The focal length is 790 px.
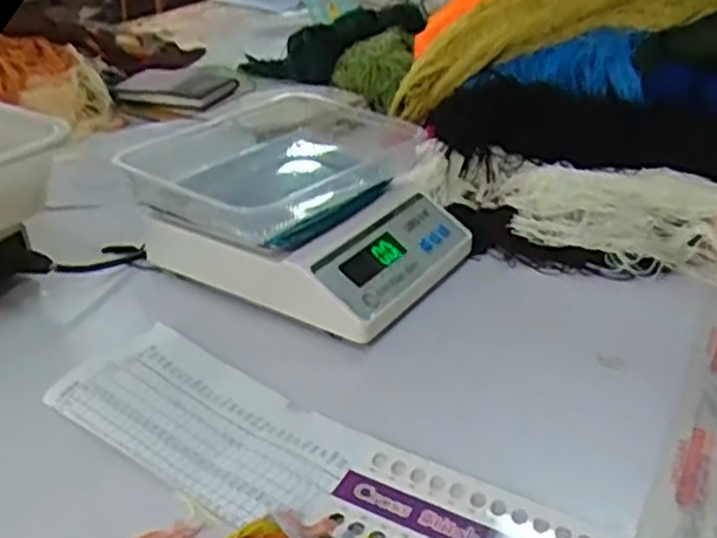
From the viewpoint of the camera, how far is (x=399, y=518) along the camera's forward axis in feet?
1.547

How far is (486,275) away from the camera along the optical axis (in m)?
0.735

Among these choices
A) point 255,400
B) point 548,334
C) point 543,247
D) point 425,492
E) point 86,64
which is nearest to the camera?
point 425,492

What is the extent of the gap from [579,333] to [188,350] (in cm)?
32.2

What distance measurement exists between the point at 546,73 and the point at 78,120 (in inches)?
23.22

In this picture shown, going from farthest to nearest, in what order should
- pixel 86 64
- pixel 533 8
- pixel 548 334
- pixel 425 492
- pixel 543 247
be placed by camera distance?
pixel 86 64, pixel 533 8, pixel 543 247, pixel 548 334, pixel 425 492

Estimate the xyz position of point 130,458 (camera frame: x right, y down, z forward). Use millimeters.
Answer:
(-147, 122, 517)

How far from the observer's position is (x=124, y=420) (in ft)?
1.793

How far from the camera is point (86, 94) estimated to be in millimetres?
1075

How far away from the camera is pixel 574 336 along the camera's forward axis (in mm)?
657

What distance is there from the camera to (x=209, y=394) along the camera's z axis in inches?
22.68

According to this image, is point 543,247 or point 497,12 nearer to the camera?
point 543,247

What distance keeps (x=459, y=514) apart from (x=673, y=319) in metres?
0.299

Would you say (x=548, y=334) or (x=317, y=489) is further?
(x=548, y=334)

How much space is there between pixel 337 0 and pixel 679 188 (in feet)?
2.817

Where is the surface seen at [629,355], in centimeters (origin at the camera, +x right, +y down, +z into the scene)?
(22.2, 7.1, 63.7)

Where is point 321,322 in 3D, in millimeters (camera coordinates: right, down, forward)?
(-30, 44, 644)

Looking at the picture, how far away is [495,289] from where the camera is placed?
71.6 cm

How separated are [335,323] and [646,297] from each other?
0.282 meters

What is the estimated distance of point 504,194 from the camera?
81.9 centimetres

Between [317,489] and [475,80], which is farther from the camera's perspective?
[475,80]

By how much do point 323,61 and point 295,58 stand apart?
60 millimetres

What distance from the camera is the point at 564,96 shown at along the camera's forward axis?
818mm
